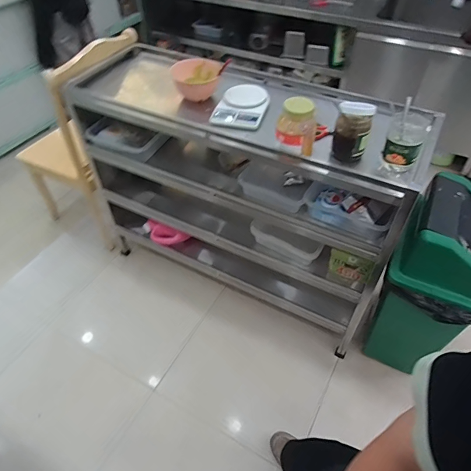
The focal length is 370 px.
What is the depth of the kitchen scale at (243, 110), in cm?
118.6
